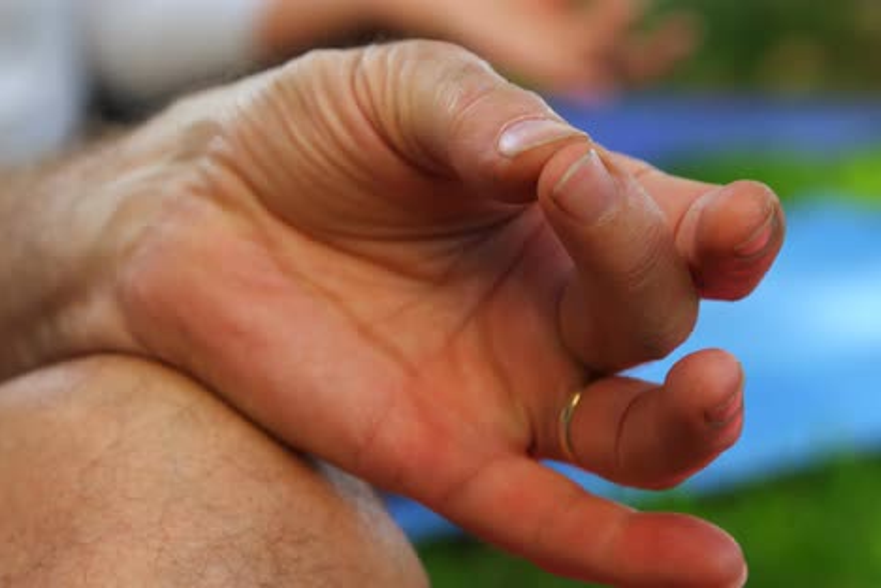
how far the gold ring seen at 569,428 from point 405,136
Report lengths in mm. No need to be exact. Number only.
=> 96
What is the true 3D distance from point 298,91 to point 119,221 in mm? No need to be exact. Number only.
=> 86
Depth reading at the gold ring seen at 569,428 in mm? No need to be exact. Number only.
=> 477
Compute the depth of point 298,91 in camera coordinates. Report lengths in mm. No need to be exact. Number only.
=> 512
Depth estimate for point 405,136, please. Report lengths in mm. No need to be exact. Number only.
=> 479
